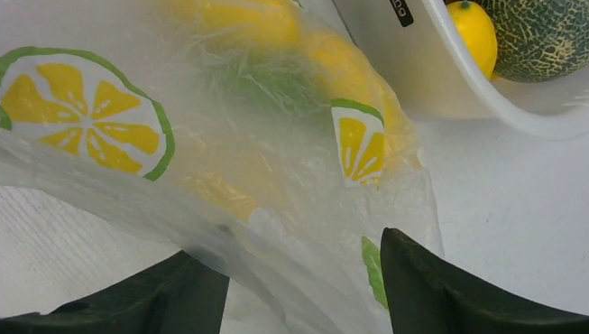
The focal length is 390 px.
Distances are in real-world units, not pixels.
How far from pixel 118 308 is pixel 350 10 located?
0.318 meters

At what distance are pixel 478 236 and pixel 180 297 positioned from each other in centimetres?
40.5

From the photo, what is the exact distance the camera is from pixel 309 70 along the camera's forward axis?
241 millimetres

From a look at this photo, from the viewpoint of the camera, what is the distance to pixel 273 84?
0.241m

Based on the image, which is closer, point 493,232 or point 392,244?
point 392,244

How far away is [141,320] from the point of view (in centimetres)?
6.9

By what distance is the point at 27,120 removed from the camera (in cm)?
13.0

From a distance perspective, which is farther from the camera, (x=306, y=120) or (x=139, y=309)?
(x=306, y=120)

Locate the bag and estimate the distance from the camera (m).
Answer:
[114,150], 0.144 m

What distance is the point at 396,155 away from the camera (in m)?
0.238

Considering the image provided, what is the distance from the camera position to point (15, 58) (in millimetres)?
135

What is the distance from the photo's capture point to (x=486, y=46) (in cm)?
27.7

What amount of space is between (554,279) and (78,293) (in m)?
0.513

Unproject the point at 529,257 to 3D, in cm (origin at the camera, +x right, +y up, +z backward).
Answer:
(27.8, -10.7, -44.4)

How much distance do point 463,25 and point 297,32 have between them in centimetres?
11.4

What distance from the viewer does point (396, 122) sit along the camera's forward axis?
0.808 feet

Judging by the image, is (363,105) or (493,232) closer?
(363,105)

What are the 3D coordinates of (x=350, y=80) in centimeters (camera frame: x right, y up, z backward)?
(3.4, 5.1, -23.6)
